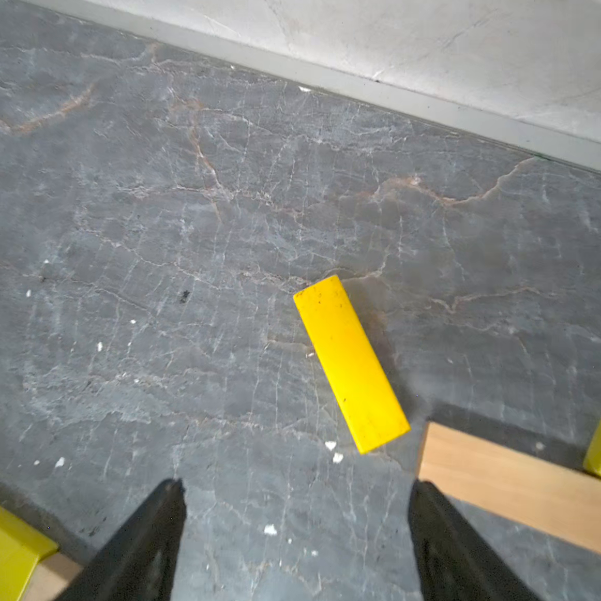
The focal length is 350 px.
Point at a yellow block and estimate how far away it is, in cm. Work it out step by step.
Pixel: (359, 382)
Edges: (326, 374), (374, 352)
Apparent span = √((374 − 326)² + (374 − 352)²) = 53 px
True span ≈ 2.9 cm
Distance from the camera = focal length × true span / apparent span = 350 × 2.9 / 53 = 19.2 cm
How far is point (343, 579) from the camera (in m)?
0.18
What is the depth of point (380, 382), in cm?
19.0
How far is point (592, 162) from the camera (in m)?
0.22
